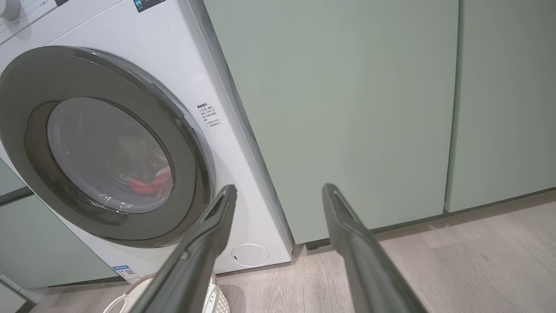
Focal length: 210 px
### Looking at this photo, what's the depth of the point at 234,178?
a. 25 cm
b. 52 cm
c. 107 cm
d. 12 cm
b. 52 cm

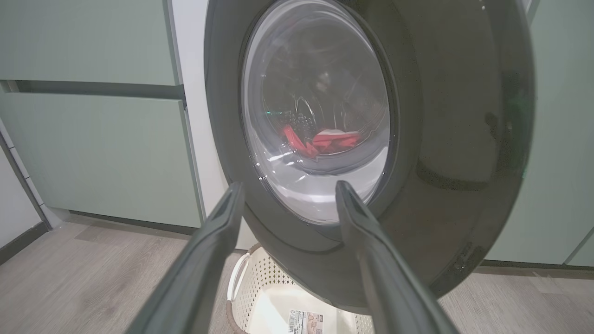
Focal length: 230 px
### Looking at this photo, what's the depth of the point at 498,290?
a. 147 cm
b. 99 cm
c. 67 cm
d. 45 cm
c. 67 cm

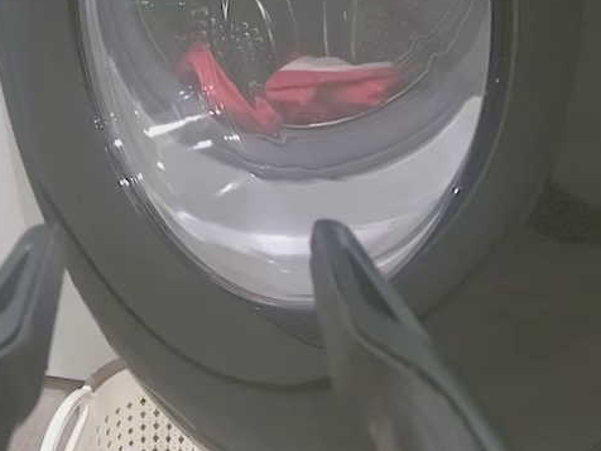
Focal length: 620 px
### Looking at this photo, what's the depth of the point at 6,154?
a. 55 cm
b. 102 cm
a. 55 cm

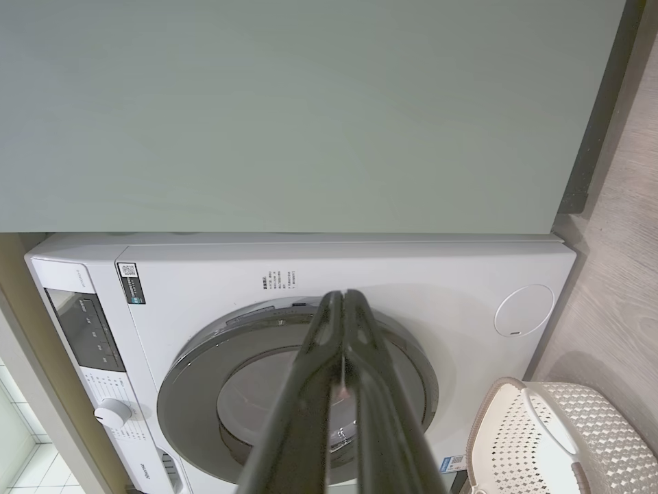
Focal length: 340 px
### Looking at this photo, what's the depth of the point at 282,71?
a. 42 cm
b. 25 cm
a. 42 cm

